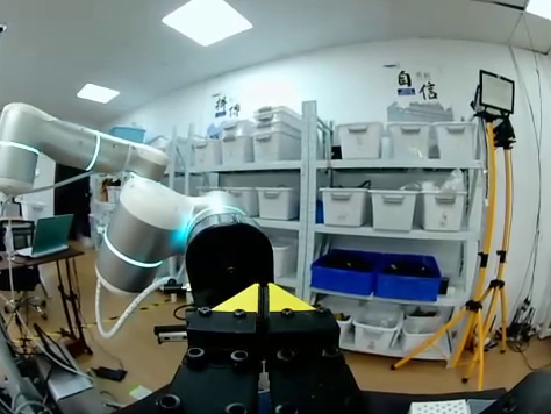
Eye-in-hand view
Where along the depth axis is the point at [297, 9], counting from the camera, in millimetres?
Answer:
The estimated depth of the point at [297, 9] from the camera is 1506 mm.
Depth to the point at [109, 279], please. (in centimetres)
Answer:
From the viewpoint of this photo, the point at [109, 279] is 28.4 cm away.
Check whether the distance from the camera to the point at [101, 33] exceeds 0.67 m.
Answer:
Yes
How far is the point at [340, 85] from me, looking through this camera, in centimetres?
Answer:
Measured from the camera, the point at [340, 85] is 199.7 cm away.
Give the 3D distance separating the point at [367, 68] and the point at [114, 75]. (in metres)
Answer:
The real-world distance between the point at [367, 68] and the point at [114, 75] is approximately 3.008 m.
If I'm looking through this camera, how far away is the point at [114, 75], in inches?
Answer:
The point at [114, 75] is at a depth of 91.9 in.
